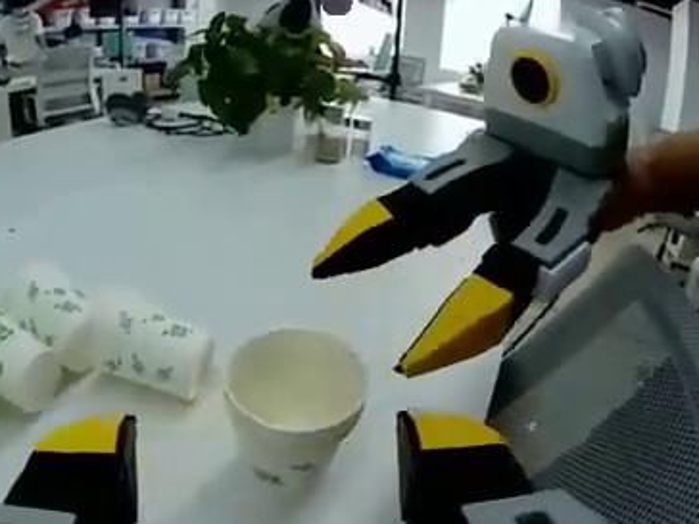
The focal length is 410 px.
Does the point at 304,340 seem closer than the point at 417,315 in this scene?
Yes

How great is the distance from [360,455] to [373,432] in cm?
2.4

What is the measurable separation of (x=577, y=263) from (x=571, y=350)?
0.694 ft

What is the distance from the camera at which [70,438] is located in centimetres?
7.4

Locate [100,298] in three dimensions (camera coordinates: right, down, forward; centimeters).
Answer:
(-17.8, 3.0, 25.4)

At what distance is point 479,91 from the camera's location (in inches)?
146.76

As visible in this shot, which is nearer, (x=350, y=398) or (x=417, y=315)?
(x=350, y=398)

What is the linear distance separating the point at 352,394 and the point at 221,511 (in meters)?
0.114

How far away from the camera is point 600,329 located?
29.7 cm

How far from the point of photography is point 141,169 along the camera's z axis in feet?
2.219

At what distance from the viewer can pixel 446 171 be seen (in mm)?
209

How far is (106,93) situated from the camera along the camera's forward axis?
2.471 m

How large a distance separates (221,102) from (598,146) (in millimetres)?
766

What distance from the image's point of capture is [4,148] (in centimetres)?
70.7

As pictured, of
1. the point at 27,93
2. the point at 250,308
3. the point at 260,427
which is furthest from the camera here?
the point at 27,93

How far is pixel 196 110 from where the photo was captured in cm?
116.0

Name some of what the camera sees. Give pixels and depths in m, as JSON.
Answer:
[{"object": "potted plant", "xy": [254, 73], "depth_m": 0.684}, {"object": "wide white table", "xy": [121, 208], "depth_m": 0.527}]

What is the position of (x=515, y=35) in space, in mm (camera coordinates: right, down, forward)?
(84, -101, 159)
